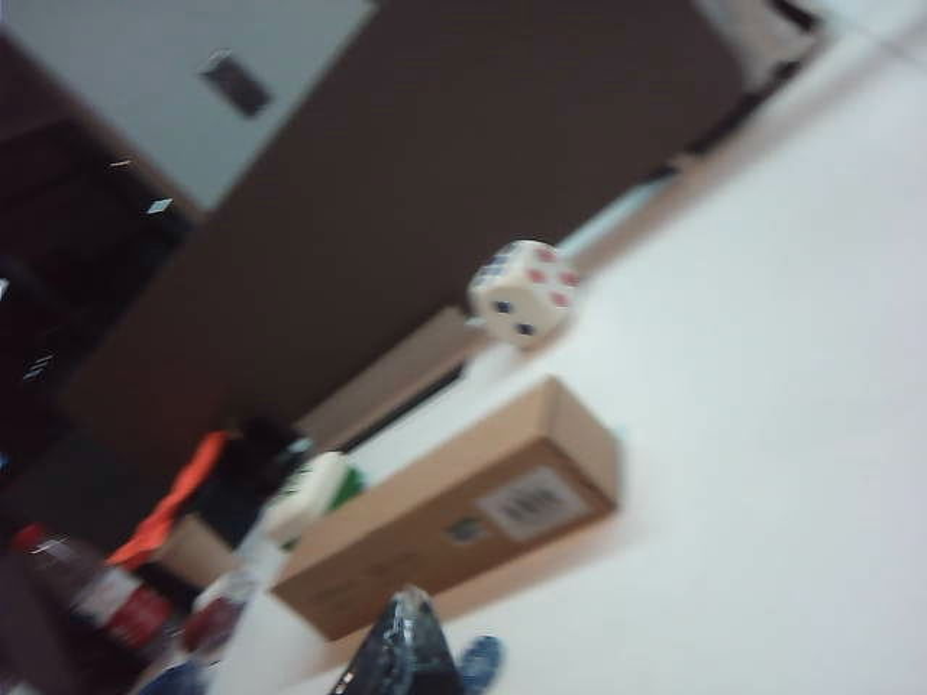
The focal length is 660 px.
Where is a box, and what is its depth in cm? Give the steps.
Pixel: (448, 523)
Edges: (411, 463), (480, 574)
Size in the image = √((480 − 411)² + (574 − 463)²) = 131 px
True size ≈ 9.0 cm
Depth = focal length × true size ÷ size in the image = 660 × 9.0 ÷ 131 = 45.3 cm
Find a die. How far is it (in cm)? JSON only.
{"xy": [522, 294], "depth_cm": 63.3}
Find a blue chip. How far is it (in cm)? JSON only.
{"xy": [480, 662], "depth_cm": 37.7}
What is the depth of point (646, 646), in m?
0.30
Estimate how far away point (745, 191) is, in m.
0.58
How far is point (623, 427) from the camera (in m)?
0.45
